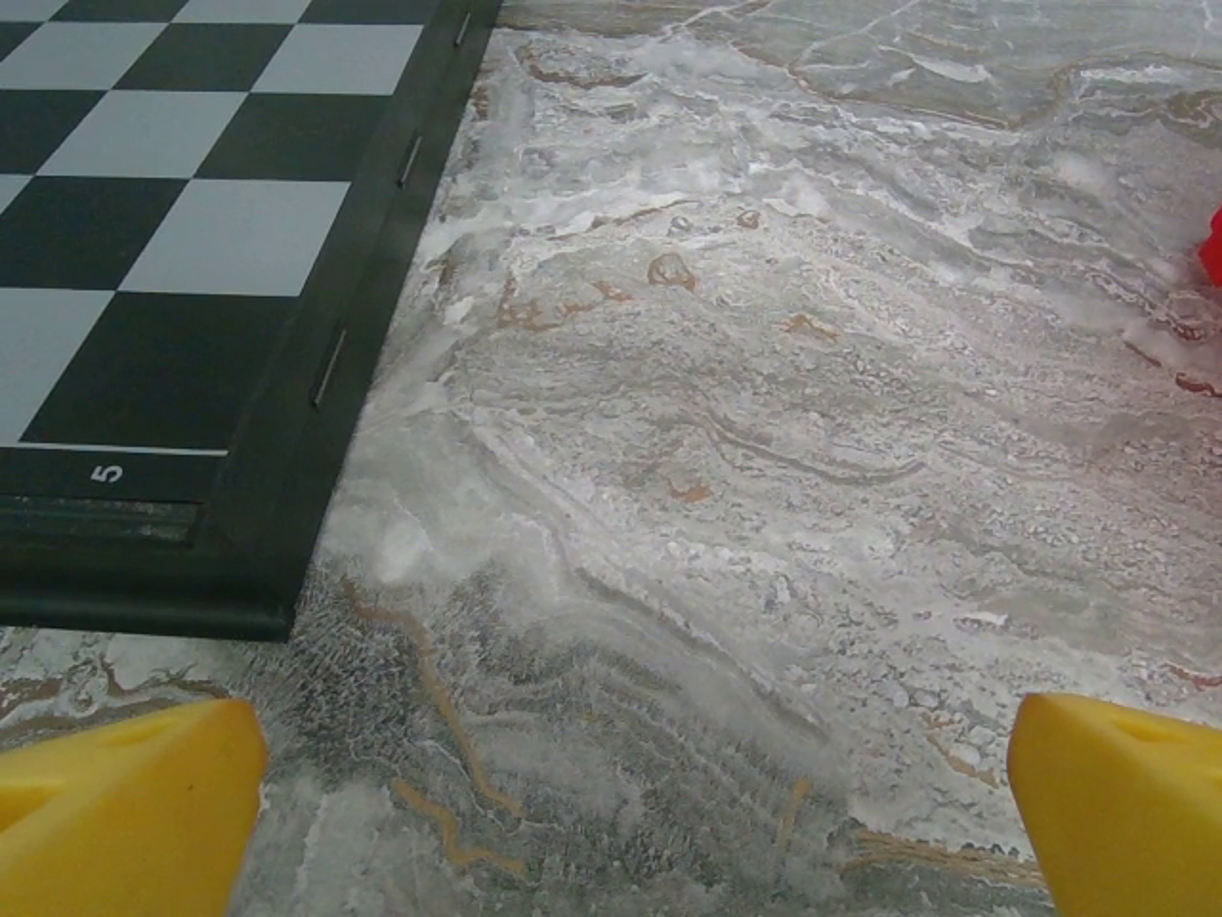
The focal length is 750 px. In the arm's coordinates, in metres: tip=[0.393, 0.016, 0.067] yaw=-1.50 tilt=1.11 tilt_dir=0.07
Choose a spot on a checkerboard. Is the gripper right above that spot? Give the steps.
Checkerboard: at (188, 142)
Going straight down, the gripper lands at: (632, 829)
Gap right in the image ≈ -0.113 m
Gap up in the image ≈ 0.151 m
Image right, in the arm's axes = (cos(yaw), sin(yaw)) = (cos(-1.50), sin(-1.50)) = (0.071, -0.997)
Image up, in the arm's axes = (-sin(yaw), cos(yaw)) = (0.997, 0.071)
Move = gap right × image right + gap up × image up = -0.113 × (0.071, -0.997) + 0.151 × (0.997, 0.071) = (0.143, 0.123) m
New position = tip + move = (0.393, 0.016) + (0.143, 0.123) = (0.536, 0.139) m
Length of the move = √(0.143² + 0.123²) = 0.189 m
Lined up (within 0.02 m)? 0.189 ≥ 0.02, so no
